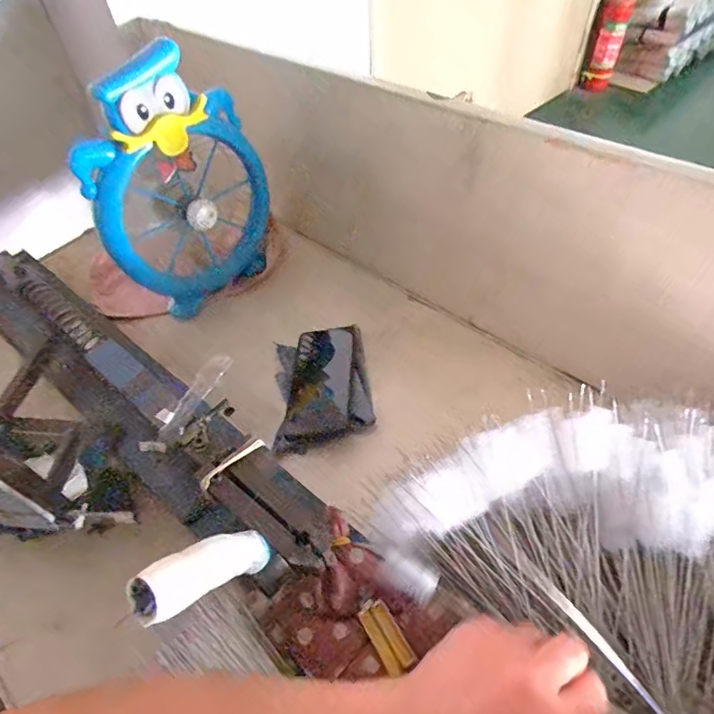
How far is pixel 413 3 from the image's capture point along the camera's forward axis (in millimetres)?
1526

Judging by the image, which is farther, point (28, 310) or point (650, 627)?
point (28, 310)

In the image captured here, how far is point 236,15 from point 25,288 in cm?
81.9

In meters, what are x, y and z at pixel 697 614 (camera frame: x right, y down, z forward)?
(0.260, 0.196, 0.377)

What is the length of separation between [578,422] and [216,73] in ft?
1.773

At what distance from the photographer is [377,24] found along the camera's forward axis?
1.496 meters

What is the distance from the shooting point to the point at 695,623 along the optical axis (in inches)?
14.95

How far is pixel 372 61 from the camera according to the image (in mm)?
1591

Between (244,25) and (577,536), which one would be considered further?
(244,25)

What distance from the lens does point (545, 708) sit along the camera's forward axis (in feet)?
0.826

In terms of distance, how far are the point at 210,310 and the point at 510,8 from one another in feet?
6.101

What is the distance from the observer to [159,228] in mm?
634

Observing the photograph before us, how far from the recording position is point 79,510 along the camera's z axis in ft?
1.448

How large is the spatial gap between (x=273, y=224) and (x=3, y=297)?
1.364 feet

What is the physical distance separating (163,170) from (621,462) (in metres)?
0.573

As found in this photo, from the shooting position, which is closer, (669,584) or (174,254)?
(669,584)

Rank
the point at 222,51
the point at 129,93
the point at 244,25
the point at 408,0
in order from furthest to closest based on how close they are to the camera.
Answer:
the point at 408,0 > the point at 244,25 > the point at 222,51 > the point at 129,93

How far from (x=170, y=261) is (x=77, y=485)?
0.326 meters

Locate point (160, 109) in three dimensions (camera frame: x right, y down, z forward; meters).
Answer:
(-0.214, -0.270, 0.539)

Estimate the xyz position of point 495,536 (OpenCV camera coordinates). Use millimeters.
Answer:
(110, 143, 393)

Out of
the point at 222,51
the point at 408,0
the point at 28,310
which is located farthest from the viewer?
the point at 408,0

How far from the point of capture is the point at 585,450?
1.245 ft

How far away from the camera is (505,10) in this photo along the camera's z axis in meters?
1.816
